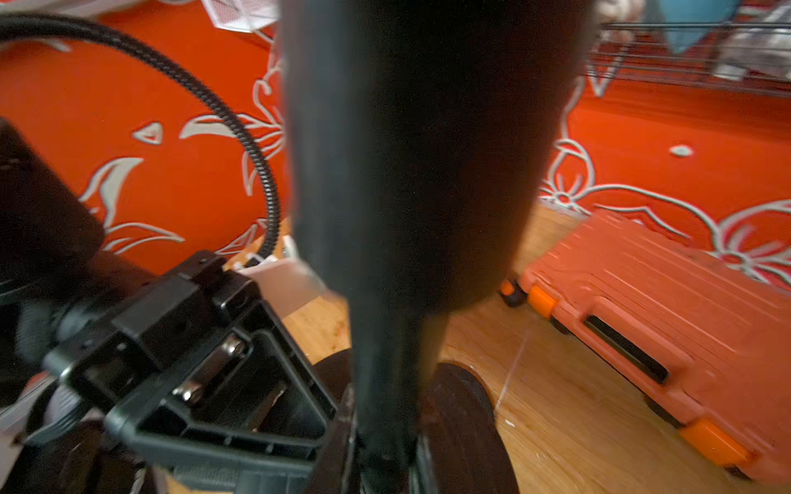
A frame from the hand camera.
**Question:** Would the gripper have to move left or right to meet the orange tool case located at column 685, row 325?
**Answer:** right

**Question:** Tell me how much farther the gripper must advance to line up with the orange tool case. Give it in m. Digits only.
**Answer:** 0.182

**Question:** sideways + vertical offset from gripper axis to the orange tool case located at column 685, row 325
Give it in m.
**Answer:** right: 0.338 and down: 0.133

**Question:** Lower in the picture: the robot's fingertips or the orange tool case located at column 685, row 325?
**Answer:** the robot's fingertips

